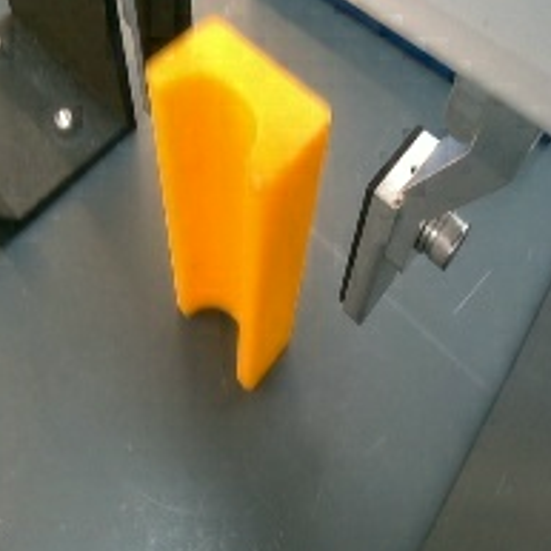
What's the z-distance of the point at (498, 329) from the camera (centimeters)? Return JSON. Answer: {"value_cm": 21.7}
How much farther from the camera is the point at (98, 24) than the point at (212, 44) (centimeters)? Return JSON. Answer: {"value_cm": 8.0}
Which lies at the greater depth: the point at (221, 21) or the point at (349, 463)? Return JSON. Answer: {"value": "point at (221, 21)"}
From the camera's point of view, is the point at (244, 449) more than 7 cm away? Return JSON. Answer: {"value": true}
